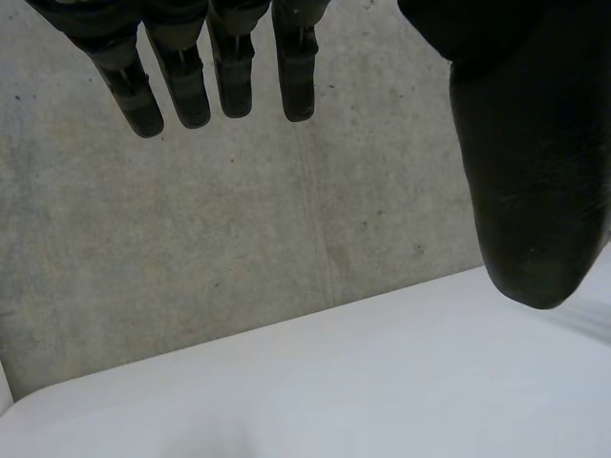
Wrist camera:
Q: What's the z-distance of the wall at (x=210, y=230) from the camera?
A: 680 mm
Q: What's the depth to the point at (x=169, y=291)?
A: 672 mm
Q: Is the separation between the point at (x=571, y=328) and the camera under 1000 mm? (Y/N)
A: Y
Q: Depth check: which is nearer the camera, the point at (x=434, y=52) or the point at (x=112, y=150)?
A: the point at (x=112, y=150)
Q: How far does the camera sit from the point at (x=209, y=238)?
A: 681 mm
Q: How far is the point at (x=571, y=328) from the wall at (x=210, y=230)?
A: 601 mm
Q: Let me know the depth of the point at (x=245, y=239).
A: 699 mm
